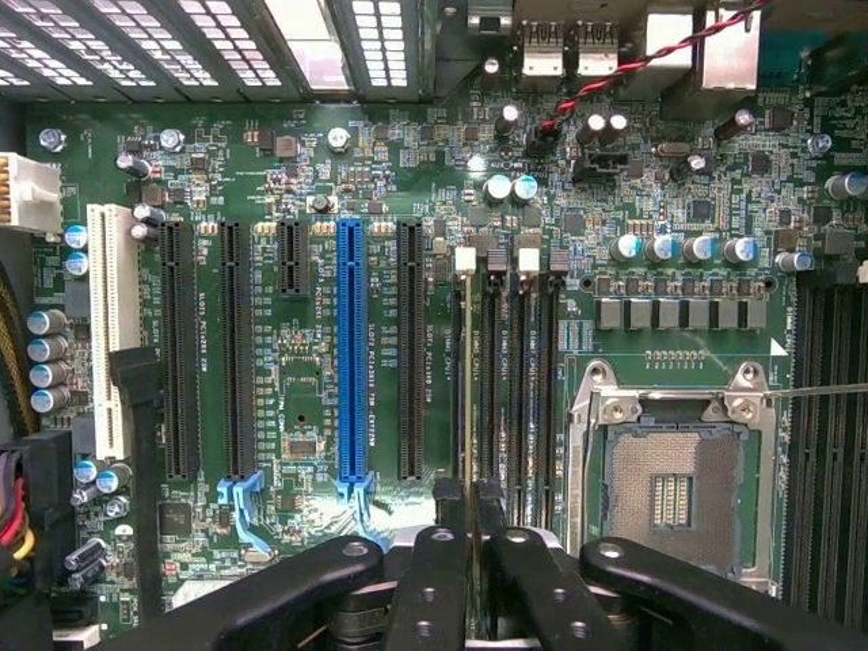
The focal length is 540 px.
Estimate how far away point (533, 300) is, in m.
0.189
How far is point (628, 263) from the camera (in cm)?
19.1
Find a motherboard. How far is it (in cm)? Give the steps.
Pixel: (387, 299)
Endpoints: (63, 370), (793, 334)
Size in the image = √((793 - 63)² + (370 - 334)²) = 731 px
Physical size ≈ 26.6 cm
Depth = focal length × physical size / size in the image = 540 × 26.6 / 731 = 19.6 cm
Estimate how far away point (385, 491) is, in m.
0.196
